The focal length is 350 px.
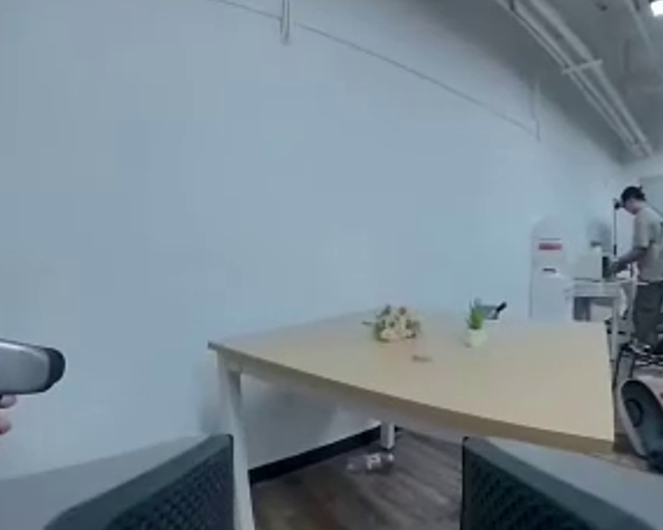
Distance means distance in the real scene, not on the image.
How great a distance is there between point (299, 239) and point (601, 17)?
451.7cm

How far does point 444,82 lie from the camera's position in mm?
2216

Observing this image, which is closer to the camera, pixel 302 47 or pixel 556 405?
pixel 556 405

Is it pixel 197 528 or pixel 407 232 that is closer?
pixel 197 528

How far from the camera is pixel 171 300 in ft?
4.113

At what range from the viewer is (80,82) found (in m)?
1.041

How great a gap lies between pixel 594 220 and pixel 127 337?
5.307 meters

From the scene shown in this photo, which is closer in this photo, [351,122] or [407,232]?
[351,122]

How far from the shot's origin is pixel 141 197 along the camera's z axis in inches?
46.85

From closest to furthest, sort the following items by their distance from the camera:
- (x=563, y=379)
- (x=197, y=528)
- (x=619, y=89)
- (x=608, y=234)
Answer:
(x=197, y=528)
(x=563, y=379)
(x=619, y=89)
(x=608, y=234)

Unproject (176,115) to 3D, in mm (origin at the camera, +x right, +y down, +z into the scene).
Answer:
(-607, -583, 1254)

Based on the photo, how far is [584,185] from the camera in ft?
12.672

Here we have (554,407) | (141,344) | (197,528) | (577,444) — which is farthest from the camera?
(141,344)

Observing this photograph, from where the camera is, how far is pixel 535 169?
3011mm

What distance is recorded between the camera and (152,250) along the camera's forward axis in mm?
1217

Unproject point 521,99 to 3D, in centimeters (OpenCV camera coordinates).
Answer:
(178.8, -156.9, 289.6)

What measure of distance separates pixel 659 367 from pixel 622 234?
2610 millimetres

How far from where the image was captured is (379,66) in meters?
1.866

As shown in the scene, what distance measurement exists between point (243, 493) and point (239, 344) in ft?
1.776

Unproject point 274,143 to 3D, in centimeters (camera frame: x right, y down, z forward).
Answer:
(-25.3, -53.5, 149.7)

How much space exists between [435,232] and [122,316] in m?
1.733

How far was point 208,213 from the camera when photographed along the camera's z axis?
4.378ft

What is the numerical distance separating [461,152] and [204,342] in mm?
2018
